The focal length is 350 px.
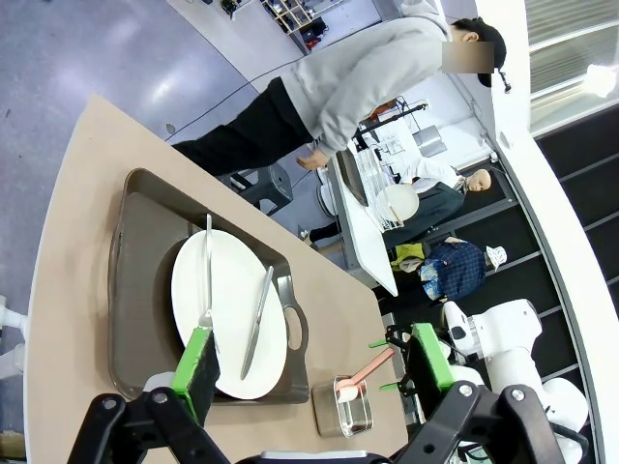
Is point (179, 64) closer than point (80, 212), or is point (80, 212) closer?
point (80, 212)

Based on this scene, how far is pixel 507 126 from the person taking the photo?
3.845 meters

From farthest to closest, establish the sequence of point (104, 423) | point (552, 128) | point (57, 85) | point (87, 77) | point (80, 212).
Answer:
point (552, 128), point (87, 77), point (57, 85), point (80, 212), point (104, 423)

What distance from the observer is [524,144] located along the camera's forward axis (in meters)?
3.995

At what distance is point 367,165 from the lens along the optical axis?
1.921m

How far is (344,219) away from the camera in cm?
145.0

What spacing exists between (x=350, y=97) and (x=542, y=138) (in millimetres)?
4262

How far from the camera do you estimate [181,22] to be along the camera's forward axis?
7.728ft

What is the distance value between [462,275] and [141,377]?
3131mm

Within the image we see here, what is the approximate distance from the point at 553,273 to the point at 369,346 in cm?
367.2

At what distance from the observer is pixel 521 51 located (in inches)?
110.44

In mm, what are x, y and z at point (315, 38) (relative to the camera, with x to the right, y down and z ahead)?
(103, -2972, 4664)

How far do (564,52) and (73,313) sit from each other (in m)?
4.652

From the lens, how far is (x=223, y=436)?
40.0 cm

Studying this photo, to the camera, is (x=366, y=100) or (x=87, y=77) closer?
(x=366, y=100)

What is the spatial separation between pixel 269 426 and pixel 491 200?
180.67 inches

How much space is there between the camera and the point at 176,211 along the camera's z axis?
1.579 feet

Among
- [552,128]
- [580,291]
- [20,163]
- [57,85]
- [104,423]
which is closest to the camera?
[104,423]

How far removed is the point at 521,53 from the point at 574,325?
3.026 metres

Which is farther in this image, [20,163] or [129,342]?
[20,163]

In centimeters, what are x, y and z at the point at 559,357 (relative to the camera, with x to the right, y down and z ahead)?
(294.2, 140.7, 320.7)

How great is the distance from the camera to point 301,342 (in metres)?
0.679

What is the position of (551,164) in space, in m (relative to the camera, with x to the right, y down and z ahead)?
(3.132, -0.936, 3.704)
